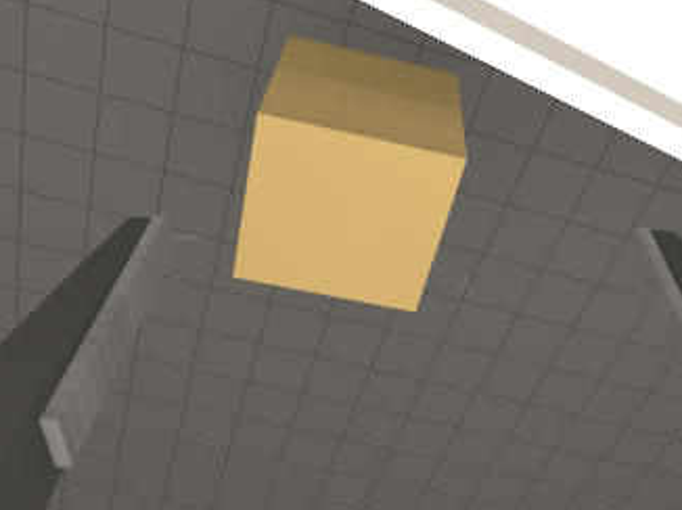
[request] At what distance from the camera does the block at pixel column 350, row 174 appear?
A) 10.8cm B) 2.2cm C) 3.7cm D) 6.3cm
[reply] A) 10.8cm
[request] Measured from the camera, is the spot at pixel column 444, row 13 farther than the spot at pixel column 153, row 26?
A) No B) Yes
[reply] A) No
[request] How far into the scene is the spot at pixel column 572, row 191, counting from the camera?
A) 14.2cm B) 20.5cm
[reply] A) 14.2cm
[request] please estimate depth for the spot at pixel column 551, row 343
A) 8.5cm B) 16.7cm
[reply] B) 16.7cm
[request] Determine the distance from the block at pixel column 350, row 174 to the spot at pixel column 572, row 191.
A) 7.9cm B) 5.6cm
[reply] B) 5.6cm
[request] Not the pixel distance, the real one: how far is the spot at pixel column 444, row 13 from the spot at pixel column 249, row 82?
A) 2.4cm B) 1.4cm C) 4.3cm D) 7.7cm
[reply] C) 4.3cm
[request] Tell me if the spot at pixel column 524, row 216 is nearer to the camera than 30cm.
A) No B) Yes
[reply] B) Yes
